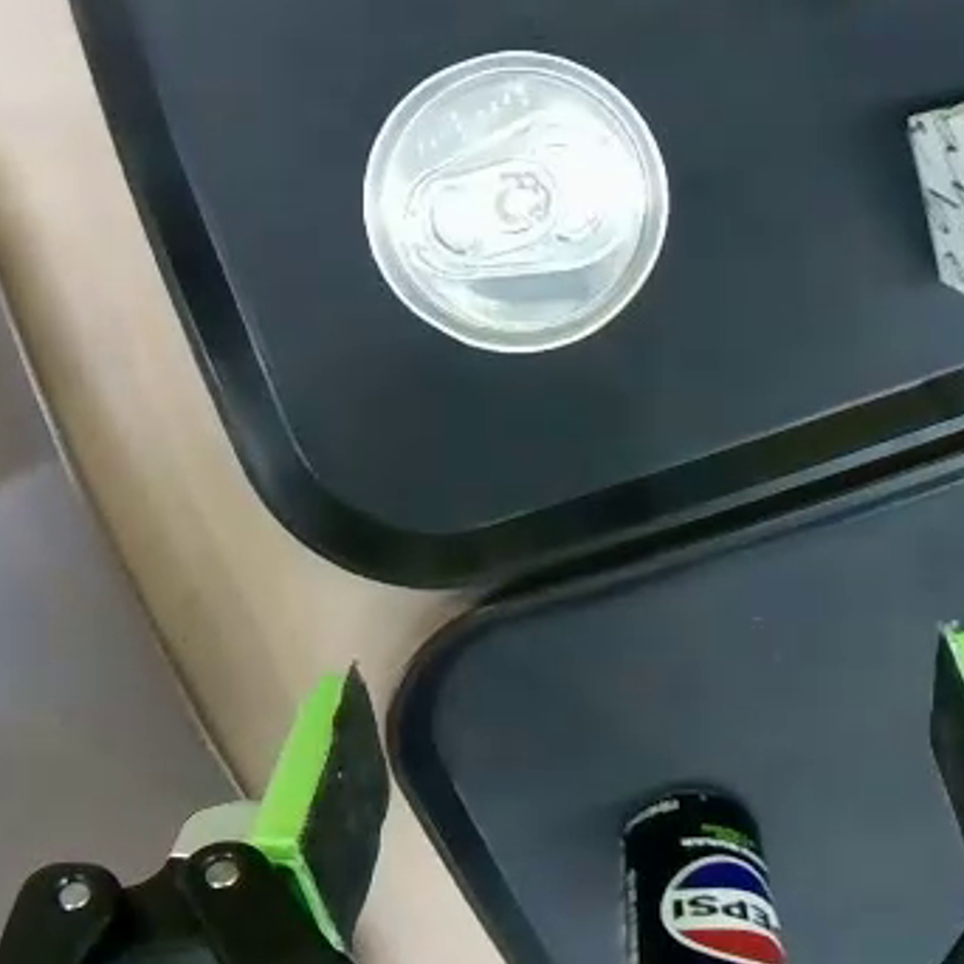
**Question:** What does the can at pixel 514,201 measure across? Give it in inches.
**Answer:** roughly 3.4 in

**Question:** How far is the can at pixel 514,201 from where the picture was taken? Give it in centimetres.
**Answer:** It's roughly 28.3 cm from the lens.

